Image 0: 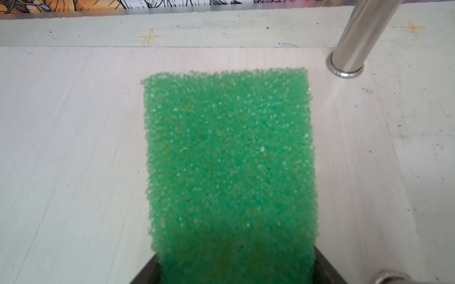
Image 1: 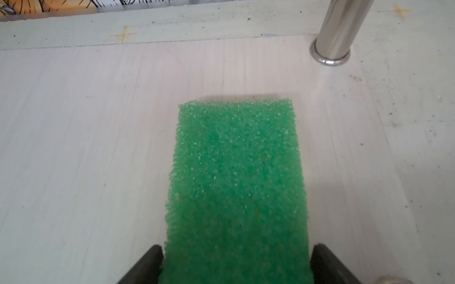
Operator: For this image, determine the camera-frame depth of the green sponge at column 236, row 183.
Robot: around 0.098 m
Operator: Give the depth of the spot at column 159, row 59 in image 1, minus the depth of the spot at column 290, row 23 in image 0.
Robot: -0.123 m
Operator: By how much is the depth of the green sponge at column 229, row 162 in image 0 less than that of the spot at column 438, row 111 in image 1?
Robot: 0.122 m
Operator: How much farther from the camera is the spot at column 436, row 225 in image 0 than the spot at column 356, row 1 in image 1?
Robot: 0.053 m
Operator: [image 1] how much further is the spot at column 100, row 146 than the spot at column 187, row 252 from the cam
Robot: around 0.053 m
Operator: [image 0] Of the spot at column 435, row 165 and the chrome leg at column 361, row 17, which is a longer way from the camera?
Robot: the spot at column 435, row 165
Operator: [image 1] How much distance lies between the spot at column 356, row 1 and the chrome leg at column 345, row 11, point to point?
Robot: around 0.007 m
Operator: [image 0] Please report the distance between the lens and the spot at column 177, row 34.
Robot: around 0.304 m
